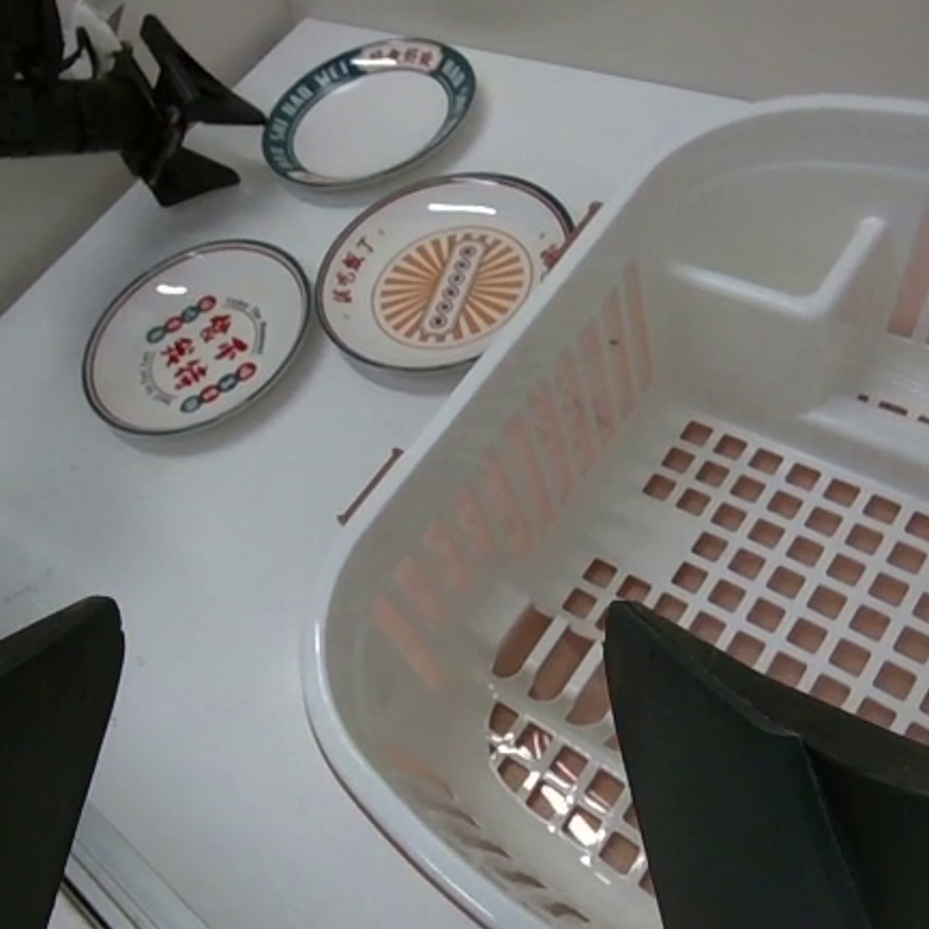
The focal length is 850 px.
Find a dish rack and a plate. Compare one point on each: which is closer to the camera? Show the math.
Dish rack: at (767, 417), depth ≈ 48.5 cm
Plate: at (408, 91), depth ≈ 77.9 cm
Compare the depths: 48.5 < 77.9
Closer to the camera: dish rack
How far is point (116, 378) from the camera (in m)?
0.68
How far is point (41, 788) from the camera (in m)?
0.12
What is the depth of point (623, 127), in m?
0.68
